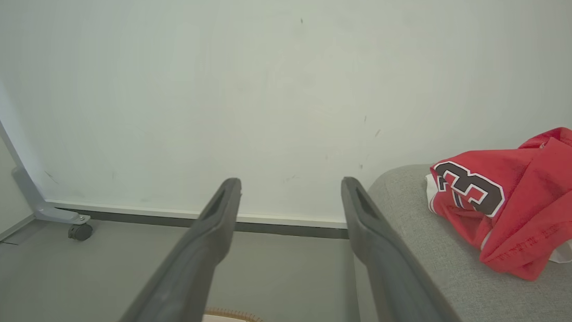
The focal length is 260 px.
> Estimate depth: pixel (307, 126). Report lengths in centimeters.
The depth is 62.6cm.
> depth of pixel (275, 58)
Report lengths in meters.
It's roughly 0.576m from the lens.
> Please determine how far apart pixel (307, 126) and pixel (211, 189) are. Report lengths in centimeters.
It comes to 35.0cm.
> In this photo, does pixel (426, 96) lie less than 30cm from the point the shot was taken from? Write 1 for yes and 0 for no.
0
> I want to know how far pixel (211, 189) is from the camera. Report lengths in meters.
Maybe 0.761m.
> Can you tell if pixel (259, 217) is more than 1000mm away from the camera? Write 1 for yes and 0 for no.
0
